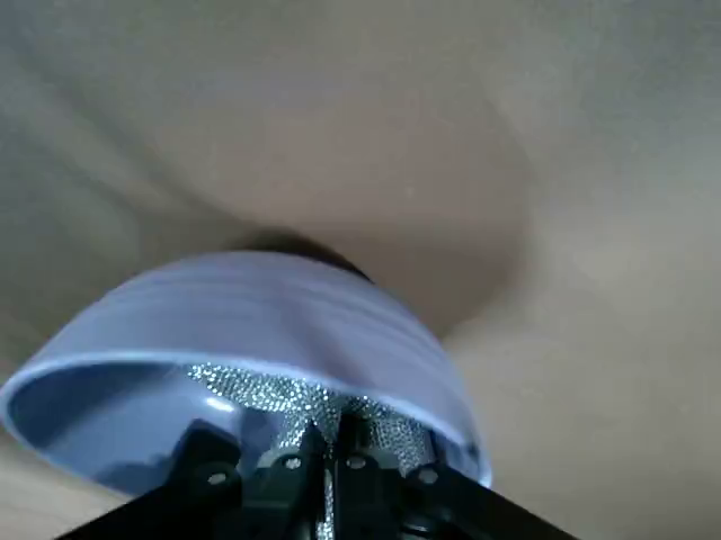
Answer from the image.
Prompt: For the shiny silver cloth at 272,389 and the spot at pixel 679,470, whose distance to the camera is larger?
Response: Farther: the spot at pixel 679,470

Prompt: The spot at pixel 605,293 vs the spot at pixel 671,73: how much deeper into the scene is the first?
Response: My estimate is 5.2 centimetres.

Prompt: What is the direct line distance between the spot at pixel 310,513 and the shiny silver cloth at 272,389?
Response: Looks like 4.9 centimetres.

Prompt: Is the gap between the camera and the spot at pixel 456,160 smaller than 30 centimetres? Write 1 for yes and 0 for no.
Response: 1

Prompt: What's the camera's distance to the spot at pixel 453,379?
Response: Estimated at 12.0 centimetres.

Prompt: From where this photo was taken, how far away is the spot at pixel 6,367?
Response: 21.8 centimetres from the camera.

